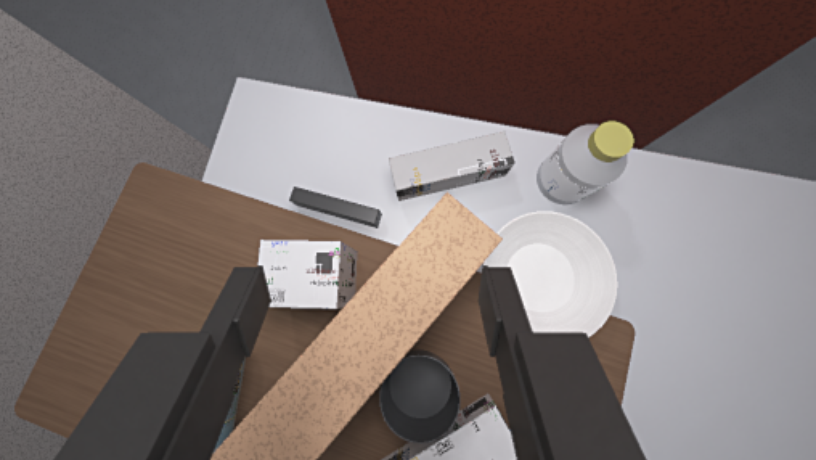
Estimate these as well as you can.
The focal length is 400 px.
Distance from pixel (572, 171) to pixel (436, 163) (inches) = 4.9
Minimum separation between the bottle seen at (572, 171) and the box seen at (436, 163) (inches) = 1.3
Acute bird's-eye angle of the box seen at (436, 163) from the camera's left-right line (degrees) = 13
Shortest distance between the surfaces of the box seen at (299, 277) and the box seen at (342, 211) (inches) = 1.2
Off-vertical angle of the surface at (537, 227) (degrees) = 41
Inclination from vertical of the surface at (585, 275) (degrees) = 43
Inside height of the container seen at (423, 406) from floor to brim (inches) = 2.0
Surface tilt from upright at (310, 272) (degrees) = 90
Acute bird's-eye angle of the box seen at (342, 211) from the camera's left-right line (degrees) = 16
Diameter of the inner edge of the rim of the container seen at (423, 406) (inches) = 2.6
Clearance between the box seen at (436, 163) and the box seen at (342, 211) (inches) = 0.9
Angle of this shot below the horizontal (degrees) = 81
